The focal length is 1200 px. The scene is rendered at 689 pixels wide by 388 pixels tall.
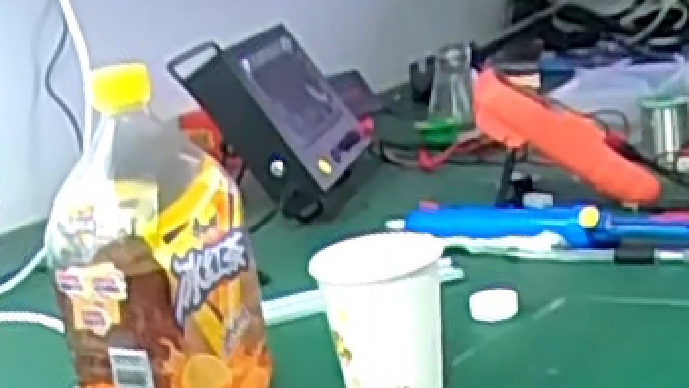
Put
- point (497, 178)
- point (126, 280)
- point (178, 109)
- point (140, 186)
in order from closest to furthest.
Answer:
point (126, 280) < point (140, 186) < point (497, 178) < point (178, 109)

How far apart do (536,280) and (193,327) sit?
0.30 m

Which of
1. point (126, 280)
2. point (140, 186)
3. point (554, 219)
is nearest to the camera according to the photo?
point (126, 280)

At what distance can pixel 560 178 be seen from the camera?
3.471ft

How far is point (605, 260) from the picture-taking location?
0.85 meters

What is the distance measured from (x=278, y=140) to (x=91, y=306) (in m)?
0.46

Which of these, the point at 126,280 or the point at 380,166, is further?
the point at 380,166

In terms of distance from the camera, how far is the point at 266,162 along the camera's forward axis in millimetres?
1052

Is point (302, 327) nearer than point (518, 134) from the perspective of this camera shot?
Yes

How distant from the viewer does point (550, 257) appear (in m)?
0.89

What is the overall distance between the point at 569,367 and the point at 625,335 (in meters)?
0.05

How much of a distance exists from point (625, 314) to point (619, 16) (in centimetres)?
159.1

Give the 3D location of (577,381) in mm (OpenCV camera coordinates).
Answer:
(130, 104, 658)

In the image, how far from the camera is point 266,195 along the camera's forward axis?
1.06 m

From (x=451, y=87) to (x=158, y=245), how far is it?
37.06 inches

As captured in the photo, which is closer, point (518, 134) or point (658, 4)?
point (518, 134)

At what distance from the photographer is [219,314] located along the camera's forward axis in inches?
25.44

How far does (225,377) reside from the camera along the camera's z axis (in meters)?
0.65

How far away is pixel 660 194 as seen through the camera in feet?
3.29

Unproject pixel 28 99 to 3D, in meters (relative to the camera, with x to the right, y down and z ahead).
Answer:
(-0.323, -0.096, 1.258)

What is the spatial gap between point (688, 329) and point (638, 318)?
0.116 ft

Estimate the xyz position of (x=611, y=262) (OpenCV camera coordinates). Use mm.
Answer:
(191, 49, 847)

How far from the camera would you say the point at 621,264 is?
2.748ft
